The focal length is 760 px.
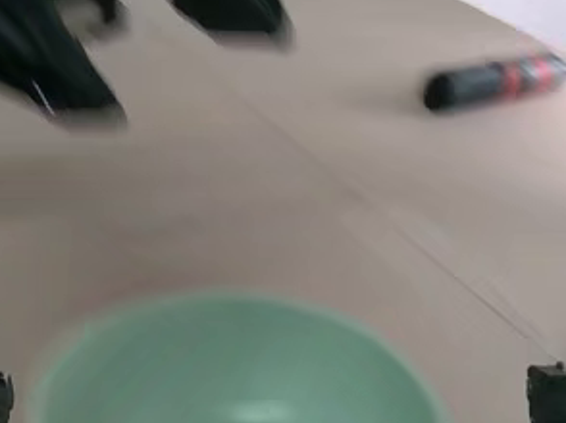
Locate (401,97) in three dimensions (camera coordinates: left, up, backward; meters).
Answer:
(-0.084, 0.080, -0.575)

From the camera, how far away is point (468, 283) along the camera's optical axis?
40.5 centimetres

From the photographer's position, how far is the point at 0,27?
0.686ft

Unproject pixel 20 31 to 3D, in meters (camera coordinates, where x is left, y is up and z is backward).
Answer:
(0.071, 0.049, -0.208)

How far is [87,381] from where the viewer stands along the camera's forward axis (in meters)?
0.27

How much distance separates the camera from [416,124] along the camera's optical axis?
1.793ft

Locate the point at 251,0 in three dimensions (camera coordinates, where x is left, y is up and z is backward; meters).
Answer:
(0.010, 0.060, -0.230)

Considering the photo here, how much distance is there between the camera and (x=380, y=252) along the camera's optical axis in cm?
41.3

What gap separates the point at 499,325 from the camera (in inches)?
14.95

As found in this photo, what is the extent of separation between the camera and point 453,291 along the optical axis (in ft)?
1.30

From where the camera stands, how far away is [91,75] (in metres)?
0.21

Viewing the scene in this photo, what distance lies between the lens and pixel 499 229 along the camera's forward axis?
1.488ft
